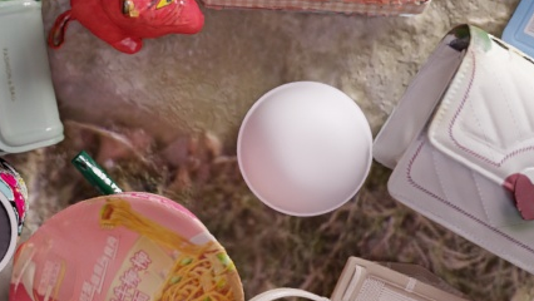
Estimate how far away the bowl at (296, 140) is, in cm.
91.6
